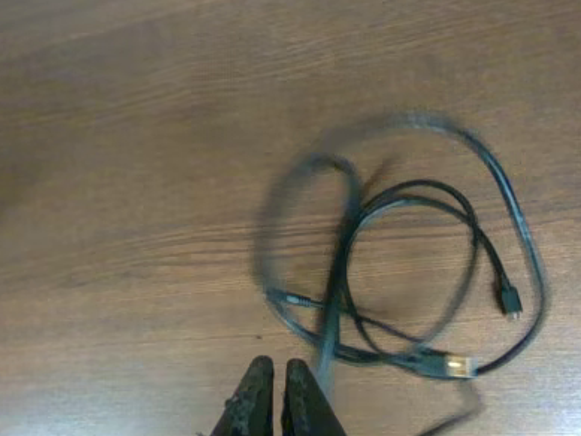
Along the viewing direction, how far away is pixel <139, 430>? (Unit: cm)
47.0
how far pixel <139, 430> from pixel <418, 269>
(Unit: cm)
30.7
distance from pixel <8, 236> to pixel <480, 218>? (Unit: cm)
49.0
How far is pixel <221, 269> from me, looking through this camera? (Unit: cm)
46.7
